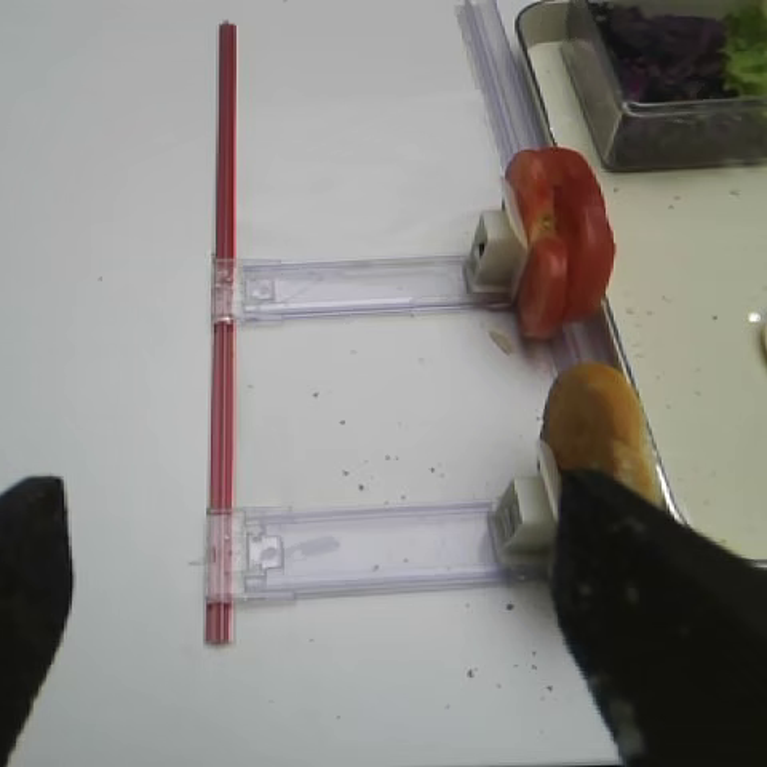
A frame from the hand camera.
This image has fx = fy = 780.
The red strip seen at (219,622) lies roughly 21.4 cm from the fingertips.
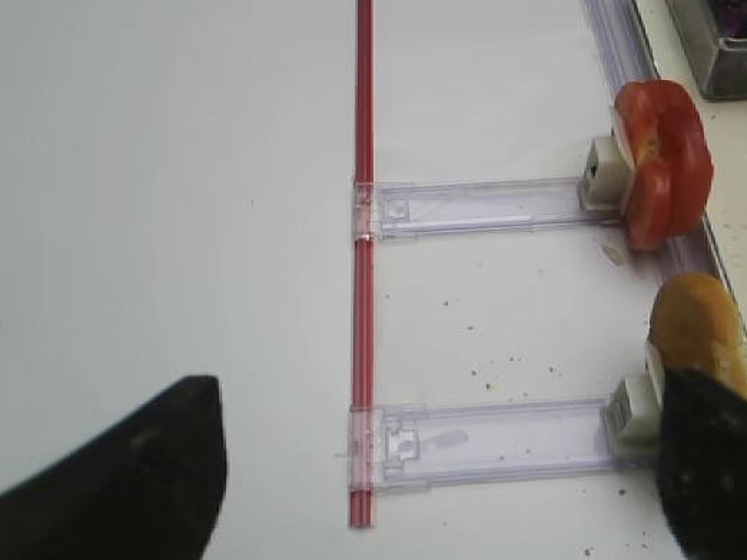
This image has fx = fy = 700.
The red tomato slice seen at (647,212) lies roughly 25.2 cm from the fingertips.
